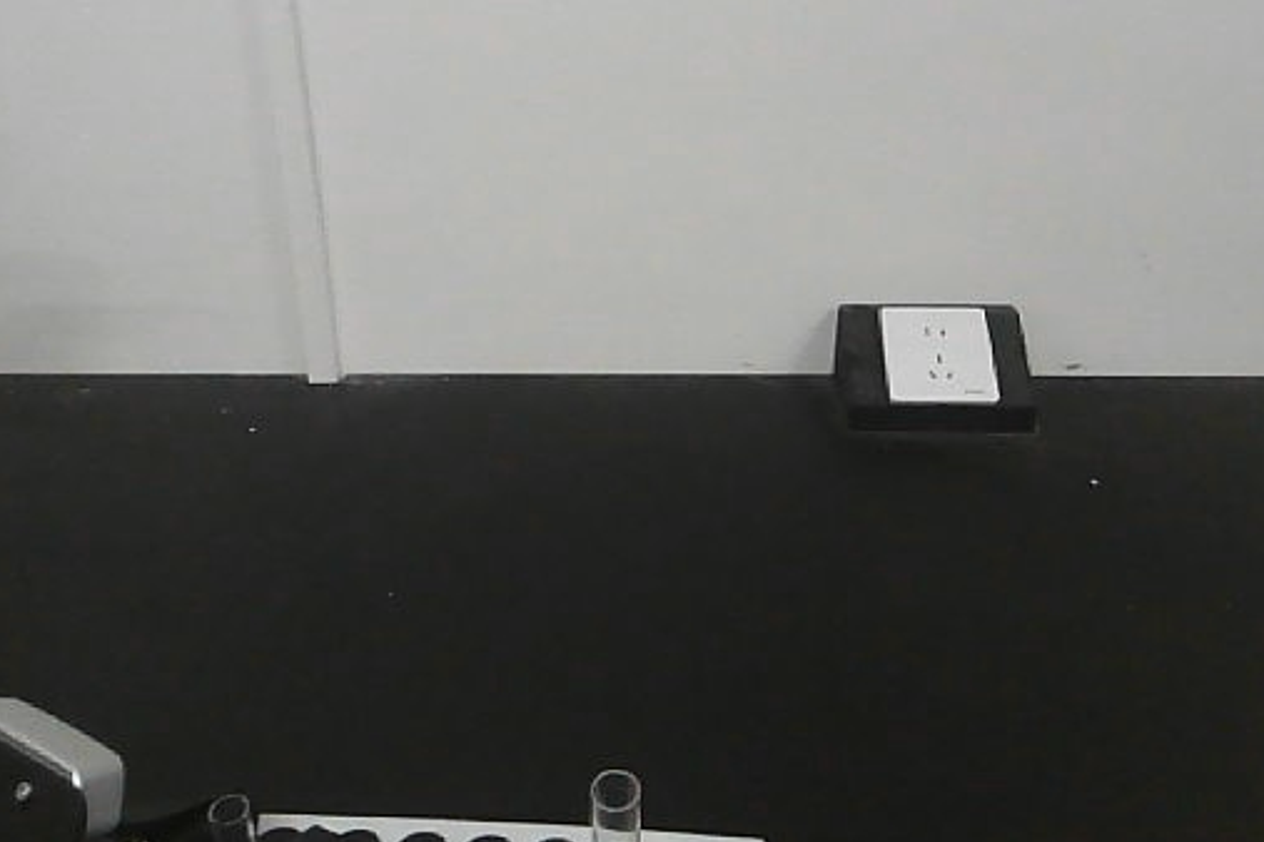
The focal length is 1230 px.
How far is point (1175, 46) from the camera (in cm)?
93.8
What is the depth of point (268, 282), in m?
1.02
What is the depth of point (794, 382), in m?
1.03
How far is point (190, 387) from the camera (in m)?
1.05
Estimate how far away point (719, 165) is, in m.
0.97
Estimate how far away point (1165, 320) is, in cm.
103.8
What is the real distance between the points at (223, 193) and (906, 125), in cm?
54.6
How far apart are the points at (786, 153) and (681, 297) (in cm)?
15.1
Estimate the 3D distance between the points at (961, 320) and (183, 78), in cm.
64.3
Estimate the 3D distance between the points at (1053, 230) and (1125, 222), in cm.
5.9
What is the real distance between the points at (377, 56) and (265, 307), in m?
0.24
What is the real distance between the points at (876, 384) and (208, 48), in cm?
58.0
